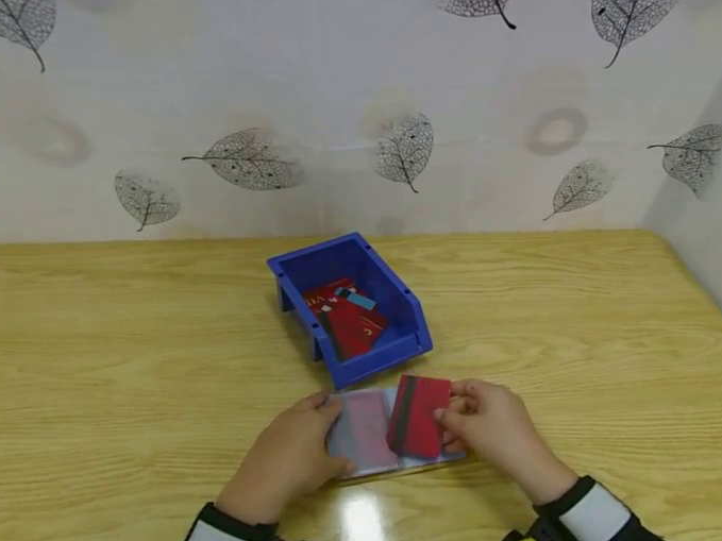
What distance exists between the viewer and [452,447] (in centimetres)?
48.0

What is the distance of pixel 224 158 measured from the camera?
0.598 meters

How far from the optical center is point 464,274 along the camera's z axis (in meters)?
0.681

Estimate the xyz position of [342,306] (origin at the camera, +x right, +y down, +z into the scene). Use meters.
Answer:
(-0.022, 0.049, 0.619)

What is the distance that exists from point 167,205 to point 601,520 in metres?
0.597

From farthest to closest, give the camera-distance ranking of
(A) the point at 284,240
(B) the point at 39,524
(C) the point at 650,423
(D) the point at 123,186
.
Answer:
(A) the point at 284,240 > (D) the point at 123,186 > (C) the point at 650,423 > (B) the point at 39,524

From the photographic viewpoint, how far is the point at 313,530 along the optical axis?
43.9 cm

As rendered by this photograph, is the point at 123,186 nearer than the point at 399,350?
No

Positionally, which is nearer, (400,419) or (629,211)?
(400,419)

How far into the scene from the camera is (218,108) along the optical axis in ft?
1.790

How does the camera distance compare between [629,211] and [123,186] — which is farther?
[629,211]

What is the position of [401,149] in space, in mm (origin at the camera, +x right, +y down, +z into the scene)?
(49, -163, 613)

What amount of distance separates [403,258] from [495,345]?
18.6cm

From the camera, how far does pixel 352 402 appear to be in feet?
1.684

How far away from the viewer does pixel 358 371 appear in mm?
523

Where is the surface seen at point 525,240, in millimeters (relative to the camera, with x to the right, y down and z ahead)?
(242, -49, 736)

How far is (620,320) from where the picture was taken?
2.075 feet

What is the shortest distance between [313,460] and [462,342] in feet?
0.851

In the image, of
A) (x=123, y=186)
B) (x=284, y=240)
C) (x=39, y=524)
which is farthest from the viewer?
(x=284, y=240)

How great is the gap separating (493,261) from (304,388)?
1.084ft

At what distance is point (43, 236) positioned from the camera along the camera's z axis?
0.689 m

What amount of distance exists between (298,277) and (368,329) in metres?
0.122

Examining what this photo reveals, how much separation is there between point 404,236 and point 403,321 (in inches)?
7.77
